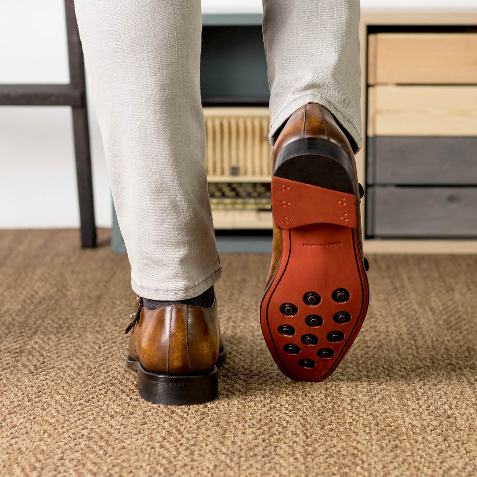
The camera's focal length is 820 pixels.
From where the picture was taken, the point at x=153, y=133 is about 777mm away.
Looking through the camera, the dark sock near x=194, y=302 is about 843mm away.
Seen from the camera, the red rubber sole near x=317, y=275 lies at a depth of 773mm.
The point at x=53, y=357 and the point at x=153, y=164 differ in depth, and the closer of them is the point at x=153, y=164.
Relative to the camera, the trouser hem near x=321, y=101 sits at a depth of 772mm.
Looking at the shoe heel near x=313, y=185 and the point at x=90, y=336, the camera sits closer to the shoe heel near x=313, y=185.
Measured in 3D, the distance from the trouser hem near x=321, y=101 to the point at x=153, y=133 is 162mm.
